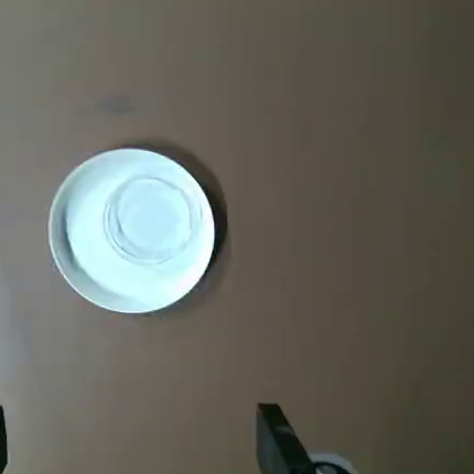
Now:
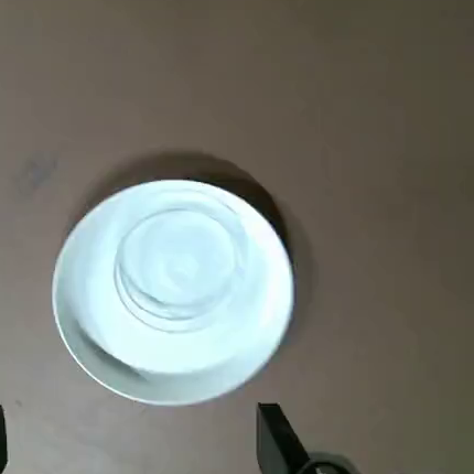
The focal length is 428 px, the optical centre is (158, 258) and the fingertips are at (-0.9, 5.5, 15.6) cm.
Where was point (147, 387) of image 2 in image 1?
[75, 278]
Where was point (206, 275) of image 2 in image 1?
[158, 237]
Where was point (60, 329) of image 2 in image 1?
[55, 200]
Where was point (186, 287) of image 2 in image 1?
[142, 235]
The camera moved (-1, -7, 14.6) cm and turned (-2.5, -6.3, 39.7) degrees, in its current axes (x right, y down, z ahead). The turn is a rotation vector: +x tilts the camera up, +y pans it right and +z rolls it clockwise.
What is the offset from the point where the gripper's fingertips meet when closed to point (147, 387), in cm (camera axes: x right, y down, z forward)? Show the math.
Same point in image 1: (75, 278)
Lens distortion: small
Without the rotation = (75, 278) rotated by (2.5, 6.3, -39.7) degrees = (145, 293)
Parallax in y = 293 - 387 = -94 px
Pixels from centre = 293 - 258 = 35 px
Depth = (focal length × move down - pixels from centre × move ahead) / parallax = (428 × (-7) - 35 × 14.6) / (-94) = (-2996 - 511) / (-94) = -3507 / (-94) = 37.3 cm
Right of the camera = (x - centre x) × depth / focal length = (147 - 158) × 37.3 / 428 = -1.0 cm
Down from the camera = (y - centre y) × depth / focal length = (387 - 258) × 37.3 / 428 = 11.2 cm
Offset = (right, down, depth) - fingertips = (-1.0, 11.2, 37.3) - (-0.9, 5.5, 15.6) = (-0.1, 5.7, 21.7) cm
If I closed now, would that point be between the fingertips? no
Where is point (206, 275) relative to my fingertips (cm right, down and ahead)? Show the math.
Same point in image 1: (158, 237)
Lens distortion: small
Without the rotation = (158, 237) rotated by (2.5, 6.3, -39.7) degrees = (182, 209)
Parallax in y = 209 - 275 = -66 px
Pixels from centre = 209 - 258 = -49 px
Depth = (focal length × move down - pixels from centre × move ahead) / parallax = (428 × (-7) - (-49) × 14.6) / (-66) = (-2996 - (-715.4)) / (-66) = -2280.6 / (-66) = 34.6 cm
Right of the camera = (x - centre x) × depth / focal length = (206 - 158) × 34.6 / 428 = 3.9 cm
Down from the camera = (y - centre y) × depth / focal length = (275 - 258) × 34.6 / 428 = 1.4 cm
Offset = (right, down, depth) - fingertips = (3.9, 1.4, 34.6) - (-0.9, 5.5, 15.6) = (4.8, -4.1, 19.0) cm
If I closed now, would that point be between the fingertips? no
